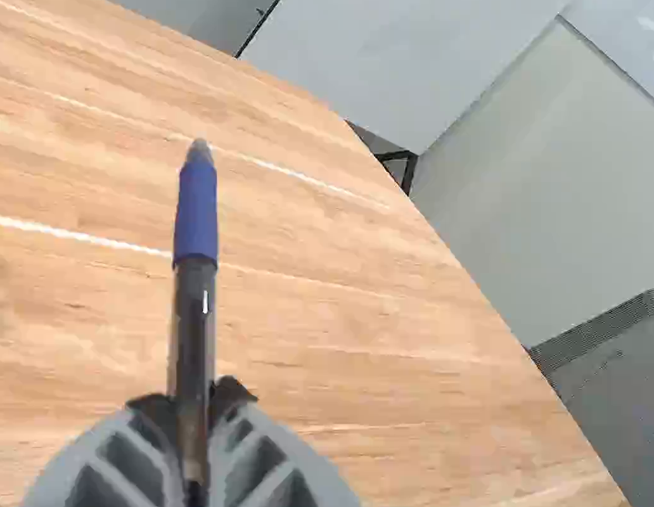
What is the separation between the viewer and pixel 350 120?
9.042 feet

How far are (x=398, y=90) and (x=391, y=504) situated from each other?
7.916 ft

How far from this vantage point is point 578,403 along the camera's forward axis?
44.91 inches

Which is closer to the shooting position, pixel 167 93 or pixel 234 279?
pixel 234 279

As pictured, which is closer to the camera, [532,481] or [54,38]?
[54,38]

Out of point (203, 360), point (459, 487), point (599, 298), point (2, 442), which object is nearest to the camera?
point (203, 360)

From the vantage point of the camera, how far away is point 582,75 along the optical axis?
112.86 inches

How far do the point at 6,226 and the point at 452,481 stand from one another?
0.46 m

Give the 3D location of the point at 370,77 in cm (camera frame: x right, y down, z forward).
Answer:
(19.7, -73.1, 260.3)

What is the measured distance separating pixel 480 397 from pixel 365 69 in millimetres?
2016

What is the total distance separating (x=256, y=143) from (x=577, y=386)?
736 mm

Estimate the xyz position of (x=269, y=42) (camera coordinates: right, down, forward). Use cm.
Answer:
(-19.3, -78.6, 225.6)

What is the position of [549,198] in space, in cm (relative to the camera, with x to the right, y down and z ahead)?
(99.4, -24.2, 287.6)

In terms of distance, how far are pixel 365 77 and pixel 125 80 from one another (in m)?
2.01

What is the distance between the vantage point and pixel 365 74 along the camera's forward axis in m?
2.58

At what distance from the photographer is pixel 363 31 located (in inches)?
94.56

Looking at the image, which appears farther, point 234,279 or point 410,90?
point 410,90

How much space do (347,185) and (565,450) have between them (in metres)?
0.47

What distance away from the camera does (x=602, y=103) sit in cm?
278.7

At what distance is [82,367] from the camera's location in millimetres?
379

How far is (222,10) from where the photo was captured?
93.18 inches

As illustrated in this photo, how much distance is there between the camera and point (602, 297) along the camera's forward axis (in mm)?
2659

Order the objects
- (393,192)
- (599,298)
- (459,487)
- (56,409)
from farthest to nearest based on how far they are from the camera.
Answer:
(599,298), (393,192), (459,487), (56,409)
